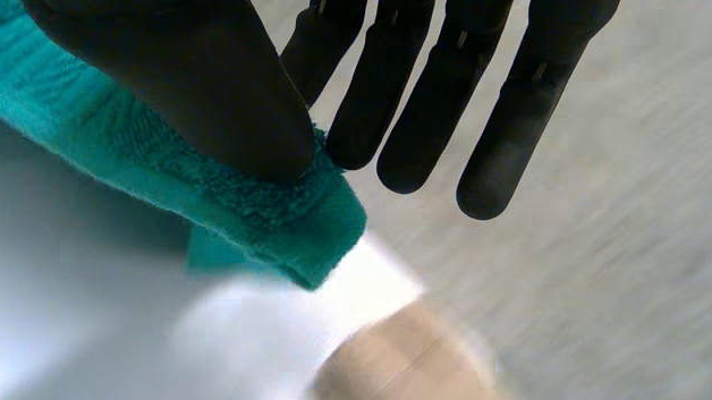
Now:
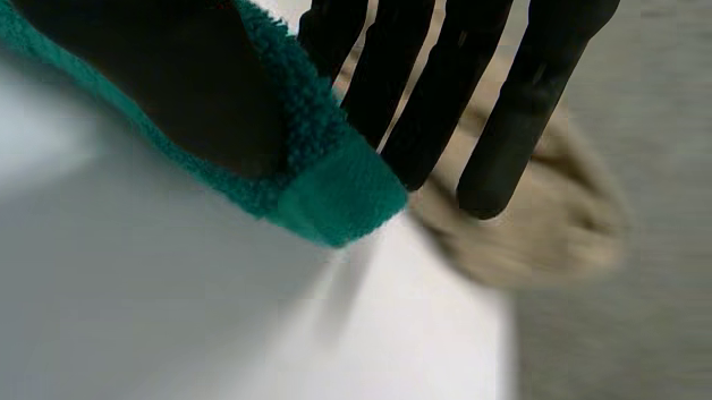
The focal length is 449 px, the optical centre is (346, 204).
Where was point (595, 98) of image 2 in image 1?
[589, 333]
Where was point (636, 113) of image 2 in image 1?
[634, 347]
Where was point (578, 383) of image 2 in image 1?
out of view
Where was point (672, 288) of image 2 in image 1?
out of view
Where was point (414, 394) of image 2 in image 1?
out of view
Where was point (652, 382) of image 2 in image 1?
out of view
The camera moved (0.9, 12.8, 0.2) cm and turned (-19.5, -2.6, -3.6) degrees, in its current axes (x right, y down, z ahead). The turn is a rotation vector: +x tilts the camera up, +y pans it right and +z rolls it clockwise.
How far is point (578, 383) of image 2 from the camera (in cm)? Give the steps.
Match in image 1: out of view, so can't triangulate
Depth ≈ 83.2 cm
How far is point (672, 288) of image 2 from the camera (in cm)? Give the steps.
Match in image 1: out of view, so can't triangulate
Depth ≈ 68.3 cm
